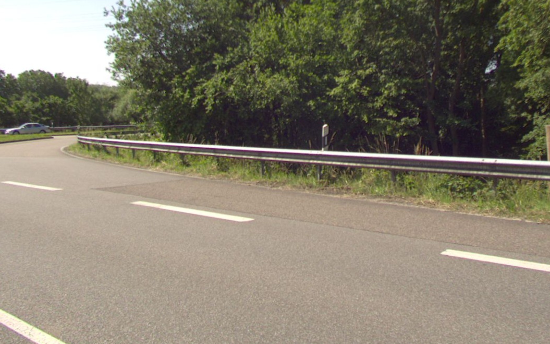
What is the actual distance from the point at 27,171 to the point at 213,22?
45.1 feet

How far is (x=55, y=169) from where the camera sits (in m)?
17.3

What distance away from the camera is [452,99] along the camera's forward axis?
2443 cm

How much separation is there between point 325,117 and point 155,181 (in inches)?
540

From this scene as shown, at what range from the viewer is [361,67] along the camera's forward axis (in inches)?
1023

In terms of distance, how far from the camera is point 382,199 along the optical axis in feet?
31.0

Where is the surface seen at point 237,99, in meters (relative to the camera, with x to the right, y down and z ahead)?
(-1.76, -3.27, 24.09)

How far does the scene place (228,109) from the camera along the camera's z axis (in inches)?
1089

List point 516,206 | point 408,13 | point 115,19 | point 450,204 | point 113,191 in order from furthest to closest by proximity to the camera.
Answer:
1. point 115,19
2. point 408,13
3. point 113,191
4. point 450,204
5. point 516,206

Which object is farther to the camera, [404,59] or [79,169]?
[404,59]

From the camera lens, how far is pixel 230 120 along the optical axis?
2699cm

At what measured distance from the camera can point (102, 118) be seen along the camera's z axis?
79.1 meters

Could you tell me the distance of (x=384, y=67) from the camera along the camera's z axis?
1038 inches

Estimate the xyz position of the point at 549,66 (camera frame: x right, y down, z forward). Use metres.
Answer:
(9.60, -3.59, 17.72)

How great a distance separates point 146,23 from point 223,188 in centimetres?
1784

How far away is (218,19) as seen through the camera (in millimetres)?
30070

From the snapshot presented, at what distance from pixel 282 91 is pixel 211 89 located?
3.31m

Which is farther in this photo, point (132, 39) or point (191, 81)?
point (132, 39)

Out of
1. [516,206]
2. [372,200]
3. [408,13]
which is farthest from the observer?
[408,13]

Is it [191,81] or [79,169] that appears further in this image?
[191,81]

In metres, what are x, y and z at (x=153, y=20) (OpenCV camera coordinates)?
(-6.49, -7.81, 27.21)

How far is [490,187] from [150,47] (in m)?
22.6

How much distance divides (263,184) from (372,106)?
16447 millimetres
